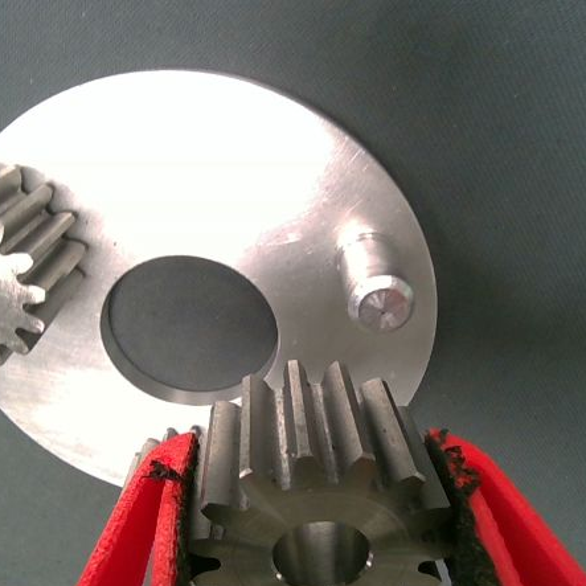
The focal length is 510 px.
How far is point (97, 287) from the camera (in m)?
0.140
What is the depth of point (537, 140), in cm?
12.3
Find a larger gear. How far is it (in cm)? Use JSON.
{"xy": [320, 515], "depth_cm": 7.6}
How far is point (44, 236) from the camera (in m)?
0.115
